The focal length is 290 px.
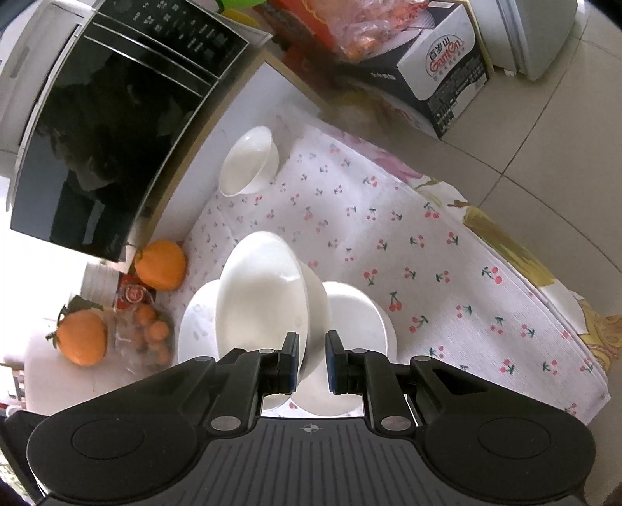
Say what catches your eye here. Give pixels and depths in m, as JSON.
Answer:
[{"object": "floor carton", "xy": [443, 74], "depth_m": 0.439}]

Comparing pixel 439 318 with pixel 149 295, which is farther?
pixel 149 295

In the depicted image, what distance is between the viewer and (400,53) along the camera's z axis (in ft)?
1.301

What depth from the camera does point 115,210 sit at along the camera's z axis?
39.3 centimetres

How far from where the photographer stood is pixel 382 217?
0.267 meters

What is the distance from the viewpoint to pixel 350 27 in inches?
15.55

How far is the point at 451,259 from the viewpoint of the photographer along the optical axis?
21.8 cm

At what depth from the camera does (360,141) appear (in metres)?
0.324

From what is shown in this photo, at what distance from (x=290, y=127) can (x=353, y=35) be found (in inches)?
9.72

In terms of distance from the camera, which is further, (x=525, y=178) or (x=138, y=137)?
(x=525, y=178)

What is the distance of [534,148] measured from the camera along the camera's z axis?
424 millimetres

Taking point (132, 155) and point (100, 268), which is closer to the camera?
point (132, 155)

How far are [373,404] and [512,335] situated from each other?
17.3cm

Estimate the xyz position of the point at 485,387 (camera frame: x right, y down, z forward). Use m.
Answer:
(0.048, 0.033, 0.065)

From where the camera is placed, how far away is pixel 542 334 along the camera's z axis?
0.156 m

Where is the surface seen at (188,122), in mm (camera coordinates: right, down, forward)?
(-186, -221, 371)

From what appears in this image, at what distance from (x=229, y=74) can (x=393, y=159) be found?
359 mm

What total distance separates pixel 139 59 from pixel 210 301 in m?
0.355
